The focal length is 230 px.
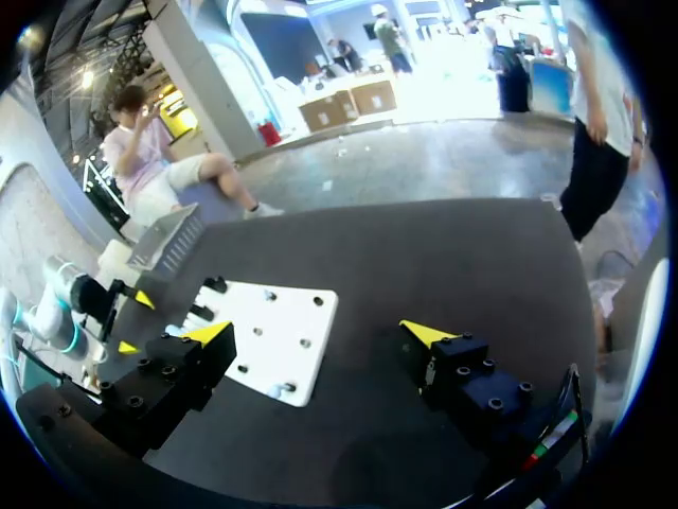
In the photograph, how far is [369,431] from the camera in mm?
171

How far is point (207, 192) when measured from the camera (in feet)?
3.803

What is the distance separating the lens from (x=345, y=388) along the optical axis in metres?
0.214

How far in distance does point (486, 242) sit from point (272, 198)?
211.0 cm

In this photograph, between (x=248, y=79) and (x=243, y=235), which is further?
(x=248, y=79)

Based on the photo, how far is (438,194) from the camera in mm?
1349

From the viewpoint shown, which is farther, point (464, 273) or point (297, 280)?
point (297, 280)

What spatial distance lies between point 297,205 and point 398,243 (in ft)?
5.486

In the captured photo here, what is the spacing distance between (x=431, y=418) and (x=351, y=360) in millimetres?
117

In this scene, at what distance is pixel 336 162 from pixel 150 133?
174.1cm

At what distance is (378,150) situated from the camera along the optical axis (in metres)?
2.049

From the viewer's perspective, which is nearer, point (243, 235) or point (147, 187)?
point (243, 235)

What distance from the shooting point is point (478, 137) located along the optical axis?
1.596 meters

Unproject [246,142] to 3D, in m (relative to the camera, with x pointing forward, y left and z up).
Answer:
(3.032, 1.219, 1.612)

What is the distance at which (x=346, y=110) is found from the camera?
263.9 cm

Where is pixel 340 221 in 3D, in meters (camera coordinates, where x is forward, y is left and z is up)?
(0.405, -0.027, 0.048)

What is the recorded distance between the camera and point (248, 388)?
249 mm

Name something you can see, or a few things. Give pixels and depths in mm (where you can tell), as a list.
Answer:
- board (275, 329): 294 mm
- box (168, 239)
